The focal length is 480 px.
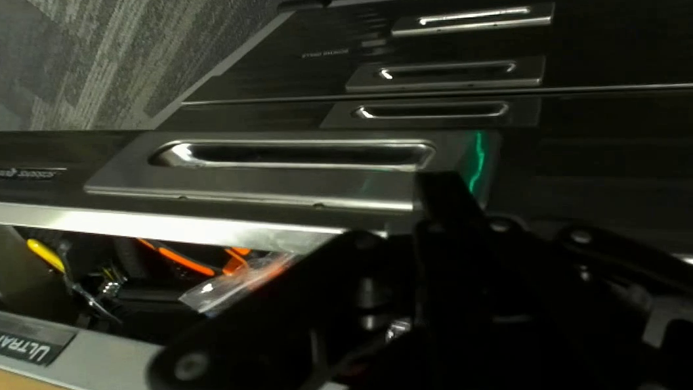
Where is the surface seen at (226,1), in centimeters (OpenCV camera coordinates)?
(-29.0, -47.1, 119.1)

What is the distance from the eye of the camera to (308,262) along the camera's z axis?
11.4cm

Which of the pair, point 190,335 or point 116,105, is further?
point 116,105

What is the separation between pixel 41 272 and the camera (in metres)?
0.44

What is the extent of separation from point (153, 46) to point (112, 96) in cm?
27.8

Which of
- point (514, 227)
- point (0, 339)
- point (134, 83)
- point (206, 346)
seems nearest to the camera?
point (206, 346)

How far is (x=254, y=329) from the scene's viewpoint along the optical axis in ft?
0.30

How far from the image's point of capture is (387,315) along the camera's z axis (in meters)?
0.13

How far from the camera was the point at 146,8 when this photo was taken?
4.241 ft

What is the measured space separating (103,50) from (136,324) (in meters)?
1.29

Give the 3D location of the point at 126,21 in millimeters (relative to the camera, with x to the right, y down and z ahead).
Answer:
(-592, -470, 1340)

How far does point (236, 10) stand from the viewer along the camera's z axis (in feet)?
3.92

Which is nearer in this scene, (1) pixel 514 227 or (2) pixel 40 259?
(1) pixel 514 227

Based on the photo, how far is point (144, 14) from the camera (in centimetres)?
130.7

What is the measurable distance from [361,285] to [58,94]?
1.80m

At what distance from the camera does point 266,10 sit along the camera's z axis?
3.826 feet

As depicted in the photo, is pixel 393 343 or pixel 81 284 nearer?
pixel 393 343

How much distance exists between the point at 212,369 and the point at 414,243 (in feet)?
0.20

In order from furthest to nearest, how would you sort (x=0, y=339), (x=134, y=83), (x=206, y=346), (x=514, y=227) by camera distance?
(x=134, y=83) → (x=0, y=339) → (x=514, y=227) → (x=206, y=346)

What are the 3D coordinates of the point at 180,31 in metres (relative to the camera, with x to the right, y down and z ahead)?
(-0.434, -0.430, 1.295)

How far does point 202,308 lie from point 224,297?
0.02m

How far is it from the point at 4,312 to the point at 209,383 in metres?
0.42

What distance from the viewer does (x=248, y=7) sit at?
117.8cm
